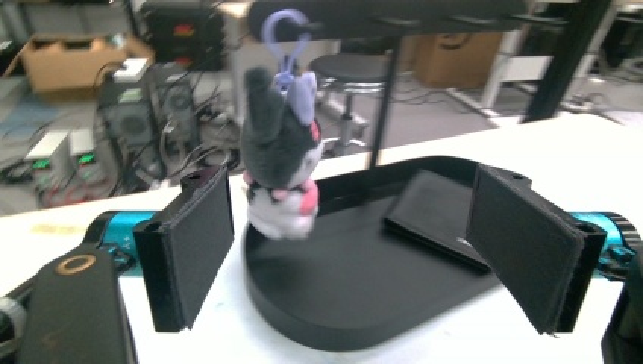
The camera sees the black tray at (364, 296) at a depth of 0.8 ft.
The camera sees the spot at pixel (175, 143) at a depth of 4.9 ft.
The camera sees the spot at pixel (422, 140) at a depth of 6.1 ft.
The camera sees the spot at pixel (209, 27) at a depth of 7.6 ft.
